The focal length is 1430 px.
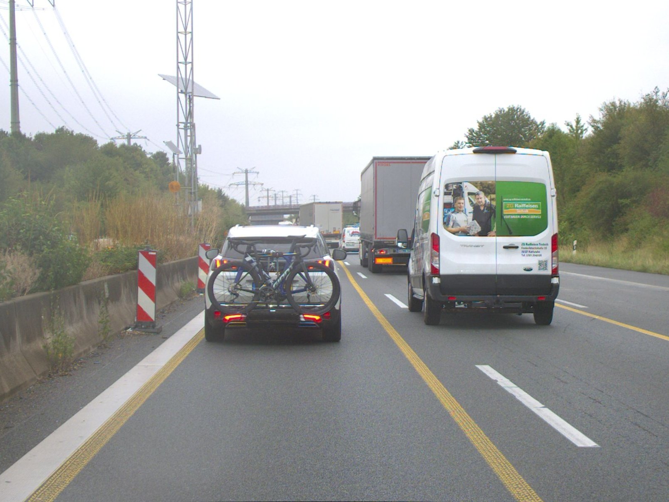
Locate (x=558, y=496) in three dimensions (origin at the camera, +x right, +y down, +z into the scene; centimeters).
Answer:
(128, 139, 820)

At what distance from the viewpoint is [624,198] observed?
78.8 m

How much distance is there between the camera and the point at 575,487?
8.50m

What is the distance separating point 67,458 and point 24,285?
3937 millimetres

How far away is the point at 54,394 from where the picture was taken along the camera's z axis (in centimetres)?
1297

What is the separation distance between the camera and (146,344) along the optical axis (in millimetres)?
18787

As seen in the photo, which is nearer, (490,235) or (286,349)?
(286,349)

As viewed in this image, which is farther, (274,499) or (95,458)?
(95,458)

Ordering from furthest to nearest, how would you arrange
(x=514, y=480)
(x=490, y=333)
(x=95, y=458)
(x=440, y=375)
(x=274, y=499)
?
(x=490, y=333) → (x=440, y=375) → (x=95, y=458) → (x=514, y=480) → (x=274, y=499)

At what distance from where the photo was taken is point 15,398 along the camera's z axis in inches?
487

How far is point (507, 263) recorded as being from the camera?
21272 millimetres

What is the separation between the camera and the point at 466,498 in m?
8.19

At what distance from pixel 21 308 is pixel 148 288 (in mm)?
9874

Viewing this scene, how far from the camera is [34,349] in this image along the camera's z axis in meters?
14.0

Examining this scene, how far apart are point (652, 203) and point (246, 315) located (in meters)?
62.1

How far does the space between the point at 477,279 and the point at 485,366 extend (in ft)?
17.6

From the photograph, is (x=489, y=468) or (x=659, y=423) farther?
(x=659, y=423)

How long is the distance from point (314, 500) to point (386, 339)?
462 inches

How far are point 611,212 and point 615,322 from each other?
5648 cm

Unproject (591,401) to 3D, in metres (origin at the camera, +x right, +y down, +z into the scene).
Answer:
(2.28, 1.33, 12.76)

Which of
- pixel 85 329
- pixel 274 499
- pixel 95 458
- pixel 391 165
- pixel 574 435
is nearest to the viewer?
pixel 274 499

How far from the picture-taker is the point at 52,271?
16.0m

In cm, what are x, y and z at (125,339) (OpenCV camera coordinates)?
(-266, 111, 1821)
